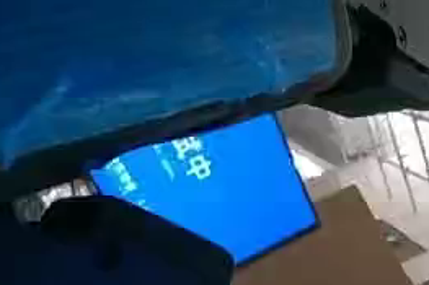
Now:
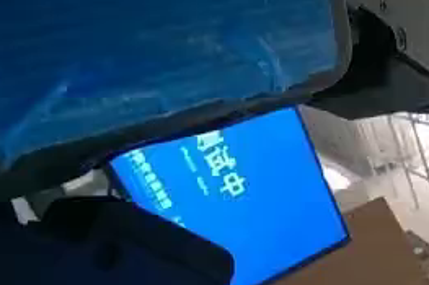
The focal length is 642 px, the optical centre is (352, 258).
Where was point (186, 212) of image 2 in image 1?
[152, 195]
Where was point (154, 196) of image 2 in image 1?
[117, 178]
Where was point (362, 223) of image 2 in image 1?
[335, 211]
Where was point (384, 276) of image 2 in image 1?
[356, 263]
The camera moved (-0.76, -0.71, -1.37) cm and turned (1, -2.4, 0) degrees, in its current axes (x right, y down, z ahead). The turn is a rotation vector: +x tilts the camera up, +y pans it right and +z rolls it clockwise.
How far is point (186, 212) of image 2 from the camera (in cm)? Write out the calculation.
Match in image 1: (152, 195)
Lens distortion: small
Without the rotation = (152, 195) rotated by (-1, 2.4, 0) degrees = (181, 207)
Shift in x = 181 - 186 = -5 px, too small to triangulate
Estimated depth ≈ 123.1 cm
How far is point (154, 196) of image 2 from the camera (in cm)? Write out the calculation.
Match in image 1: (117, 178)
Lens distortion: small
Without the rotation = (117, 178) rotated by (-1, 2.4, 0) degrees = (147, 190)
Shift in x = 147 - 154 = -7 px, too small to triangulate
Estimated depth ≈ 119.8 cm
